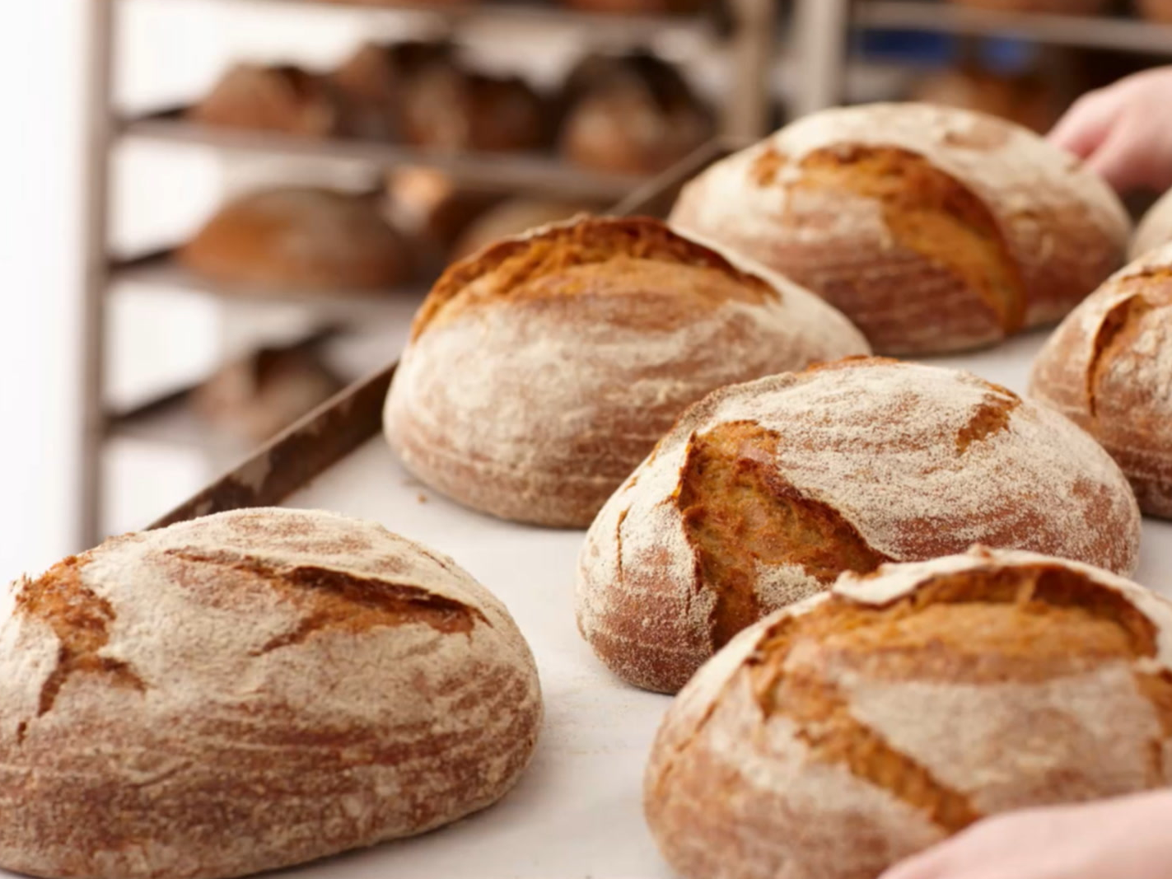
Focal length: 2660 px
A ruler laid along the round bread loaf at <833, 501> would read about 0.24 m.
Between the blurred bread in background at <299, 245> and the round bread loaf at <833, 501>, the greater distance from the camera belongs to the blurred bread in background.
